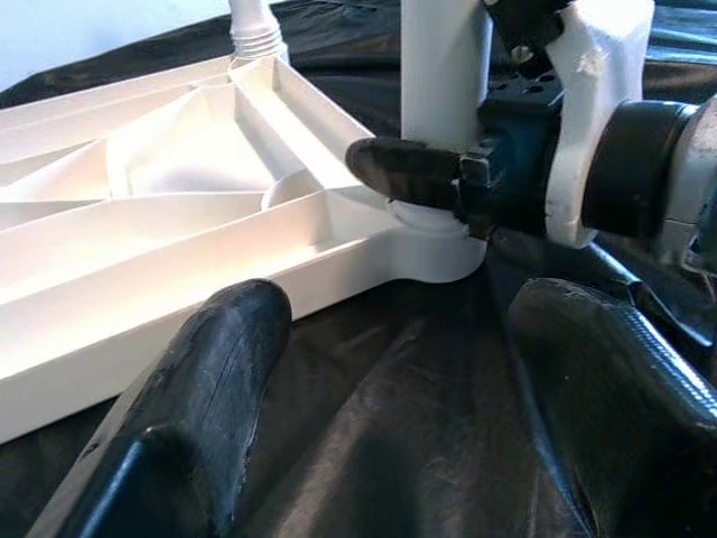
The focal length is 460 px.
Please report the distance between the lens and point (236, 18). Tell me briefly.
It's 417 millimeters away.
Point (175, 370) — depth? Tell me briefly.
I'd estimate 63 millimeters.
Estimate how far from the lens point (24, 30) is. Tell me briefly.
Roughly 533 millimeters from the viewpoint.
